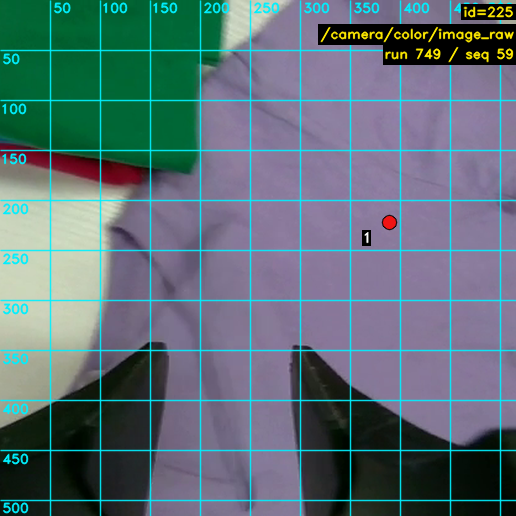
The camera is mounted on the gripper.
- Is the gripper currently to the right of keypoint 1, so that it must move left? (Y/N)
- N
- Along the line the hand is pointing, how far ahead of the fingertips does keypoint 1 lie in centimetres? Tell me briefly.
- To be level with keypoint 1, the gripper must still advance 17.6 centimeters.
